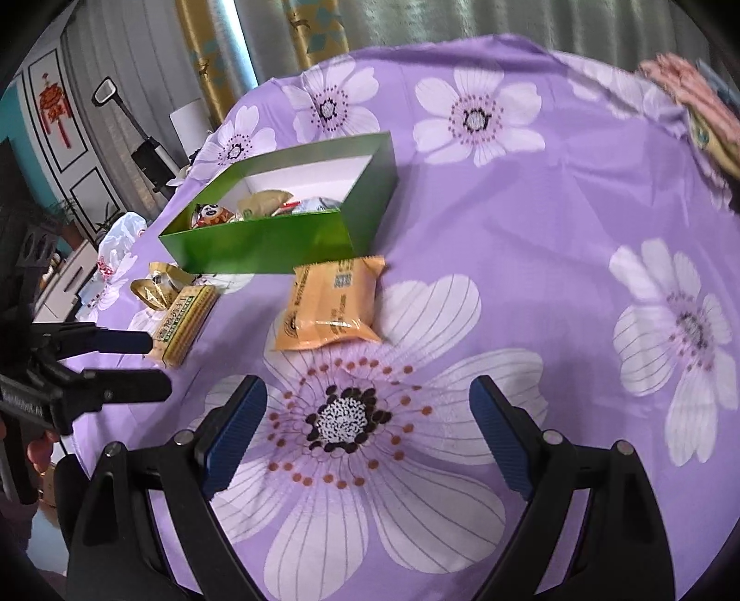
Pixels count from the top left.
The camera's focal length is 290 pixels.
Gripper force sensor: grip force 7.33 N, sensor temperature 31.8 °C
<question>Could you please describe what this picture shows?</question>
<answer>A robot gripper is held over a purple cloth with a white flower pattern, on which there are an open green box and several wrapped packets, with curtains behind.</answer>
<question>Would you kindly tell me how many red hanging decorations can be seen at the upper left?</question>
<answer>There is one red hanging decoration.</answer>
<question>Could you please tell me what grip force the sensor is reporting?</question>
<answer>The reported grip force is 7.33 N.</answer>
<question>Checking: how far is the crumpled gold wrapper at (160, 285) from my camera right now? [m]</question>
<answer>0.271m</answer>
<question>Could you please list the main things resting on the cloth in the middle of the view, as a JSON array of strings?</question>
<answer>["green box with packets inside", "orange packet", "long yellow packet", "crumpled gold wrapper"]</answer>
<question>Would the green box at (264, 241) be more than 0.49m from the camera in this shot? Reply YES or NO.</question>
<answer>NO</answer>
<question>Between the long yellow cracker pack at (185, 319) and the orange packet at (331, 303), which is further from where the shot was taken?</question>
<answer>the long yellow cracker pack</answer>
